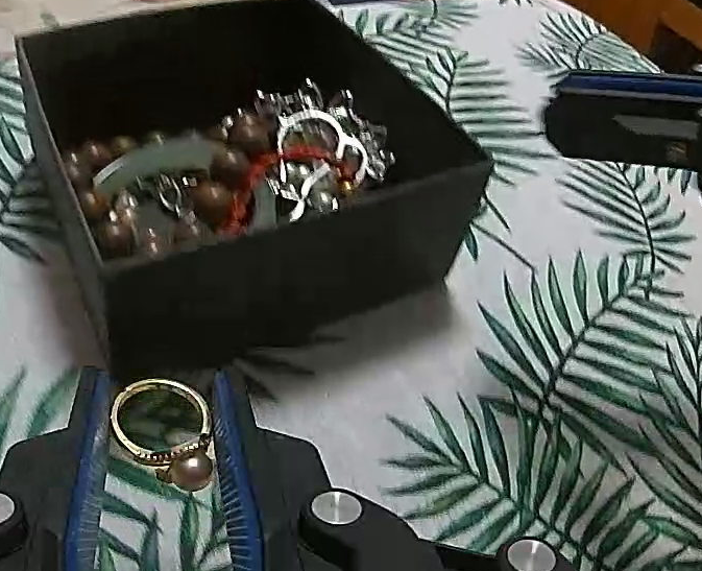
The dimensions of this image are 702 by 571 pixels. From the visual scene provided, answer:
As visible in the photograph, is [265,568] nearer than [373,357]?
Yes

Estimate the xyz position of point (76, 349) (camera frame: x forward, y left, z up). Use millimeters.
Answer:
(190, 86, -21)

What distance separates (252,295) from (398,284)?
6.2 cm

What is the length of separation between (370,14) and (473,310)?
22.8 cm

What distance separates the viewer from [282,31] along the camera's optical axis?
0.266 m

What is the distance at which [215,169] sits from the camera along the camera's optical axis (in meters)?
0.207

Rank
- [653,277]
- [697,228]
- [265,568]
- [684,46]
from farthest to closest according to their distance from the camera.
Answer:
[684,46] → [697,228] → [653,277] → [265,568]

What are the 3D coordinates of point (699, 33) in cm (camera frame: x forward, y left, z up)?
(111.6, -75.9, 47.1)

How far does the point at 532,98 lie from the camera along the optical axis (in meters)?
0.354

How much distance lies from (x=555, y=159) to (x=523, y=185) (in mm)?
36

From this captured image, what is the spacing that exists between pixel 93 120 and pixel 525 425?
7.96 inches

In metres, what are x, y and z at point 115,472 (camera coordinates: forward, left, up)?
(0.168, 0.064, -0.054)

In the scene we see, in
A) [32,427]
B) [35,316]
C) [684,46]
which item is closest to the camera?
[32,427]

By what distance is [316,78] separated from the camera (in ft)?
0.892

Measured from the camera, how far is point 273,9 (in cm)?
25.7

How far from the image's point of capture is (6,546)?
67 mm

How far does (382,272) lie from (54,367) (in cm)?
10.9

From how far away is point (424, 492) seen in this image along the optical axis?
18.6cm

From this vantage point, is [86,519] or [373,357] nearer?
[86,519]

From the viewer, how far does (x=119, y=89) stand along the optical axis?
23.8cm

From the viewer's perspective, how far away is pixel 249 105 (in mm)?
278

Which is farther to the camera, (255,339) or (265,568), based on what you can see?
(255,339)

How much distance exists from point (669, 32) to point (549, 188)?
3.912 feet
